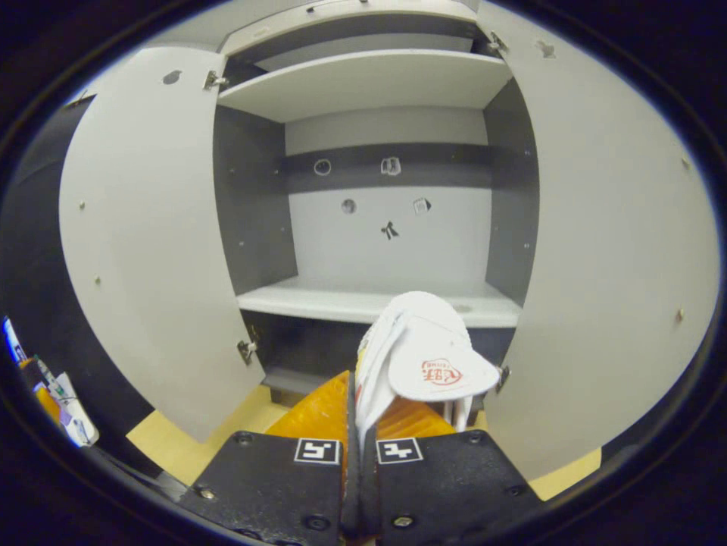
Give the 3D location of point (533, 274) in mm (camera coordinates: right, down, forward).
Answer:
(216, 1, 253)

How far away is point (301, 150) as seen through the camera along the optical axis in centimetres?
51.0

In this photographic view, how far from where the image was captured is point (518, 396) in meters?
0.236

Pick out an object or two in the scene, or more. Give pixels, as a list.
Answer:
- shelves [369,80]

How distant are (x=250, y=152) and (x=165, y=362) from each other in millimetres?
450

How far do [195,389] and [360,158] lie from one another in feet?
1.983

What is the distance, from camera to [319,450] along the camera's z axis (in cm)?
6.1

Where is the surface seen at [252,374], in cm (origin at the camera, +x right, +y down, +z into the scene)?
(-22.3, 23.0, 41.3)

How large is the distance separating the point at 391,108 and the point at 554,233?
0.461 meters

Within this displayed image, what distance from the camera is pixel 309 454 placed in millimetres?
58

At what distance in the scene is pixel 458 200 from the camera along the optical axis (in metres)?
0.488

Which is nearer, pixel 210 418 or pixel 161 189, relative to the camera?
pixel 161 189

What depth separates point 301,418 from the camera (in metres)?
0.089

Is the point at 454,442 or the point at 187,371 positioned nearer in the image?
the point at 454,442

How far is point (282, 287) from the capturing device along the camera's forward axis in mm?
494

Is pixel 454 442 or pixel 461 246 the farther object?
pixel 461 246

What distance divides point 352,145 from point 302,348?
551mm

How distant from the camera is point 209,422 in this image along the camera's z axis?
0.906ft
